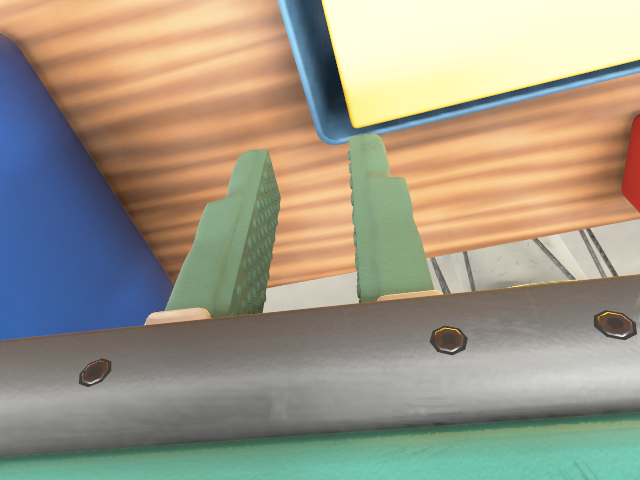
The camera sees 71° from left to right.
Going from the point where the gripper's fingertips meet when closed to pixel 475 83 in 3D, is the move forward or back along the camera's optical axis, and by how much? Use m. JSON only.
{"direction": "forward", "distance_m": 0.019}

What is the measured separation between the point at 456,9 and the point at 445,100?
0.032 metres

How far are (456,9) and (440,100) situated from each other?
0.032 meters

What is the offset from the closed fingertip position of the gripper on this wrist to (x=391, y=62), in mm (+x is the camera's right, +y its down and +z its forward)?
(29, -41, 15)

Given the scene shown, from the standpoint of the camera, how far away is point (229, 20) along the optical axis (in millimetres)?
197

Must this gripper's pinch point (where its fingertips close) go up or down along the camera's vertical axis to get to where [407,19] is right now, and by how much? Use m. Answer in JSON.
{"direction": "up", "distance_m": 0.053}

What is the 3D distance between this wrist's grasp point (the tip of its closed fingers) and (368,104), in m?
0.044

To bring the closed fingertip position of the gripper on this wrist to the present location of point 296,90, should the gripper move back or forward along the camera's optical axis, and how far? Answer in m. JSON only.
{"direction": "forward", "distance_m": 0.065}

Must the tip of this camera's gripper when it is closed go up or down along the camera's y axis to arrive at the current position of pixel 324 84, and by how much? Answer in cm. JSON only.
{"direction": "up", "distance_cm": 4.7}

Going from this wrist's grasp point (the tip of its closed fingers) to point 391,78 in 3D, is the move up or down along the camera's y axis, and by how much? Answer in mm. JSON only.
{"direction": "up", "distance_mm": 37}

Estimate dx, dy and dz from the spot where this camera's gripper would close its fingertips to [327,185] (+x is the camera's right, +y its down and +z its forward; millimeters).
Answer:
(6, -6, 97)

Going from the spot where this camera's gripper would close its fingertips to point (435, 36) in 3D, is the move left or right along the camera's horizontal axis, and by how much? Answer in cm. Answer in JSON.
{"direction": "right", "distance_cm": 4.3}

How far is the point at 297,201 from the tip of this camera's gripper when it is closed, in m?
0.105

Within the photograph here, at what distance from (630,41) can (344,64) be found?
0.102m

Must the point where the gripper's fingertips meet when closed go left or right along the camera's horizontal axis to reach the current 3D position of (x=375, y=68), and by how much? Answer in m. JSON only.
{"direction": "right", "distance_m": 0.023}

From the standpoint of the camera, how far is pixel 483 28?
0.158 metres

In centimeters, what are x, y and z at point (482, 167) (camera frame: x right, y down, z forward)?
(8.7, -3.9, 23.9)

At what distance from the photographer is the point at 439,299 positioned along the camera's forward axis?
0.214 ft

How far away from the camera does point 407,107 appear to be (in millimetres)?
176

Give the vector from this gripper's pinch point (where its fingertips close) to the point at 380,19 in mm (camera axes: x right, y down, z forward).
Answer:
(23, -53, 6)
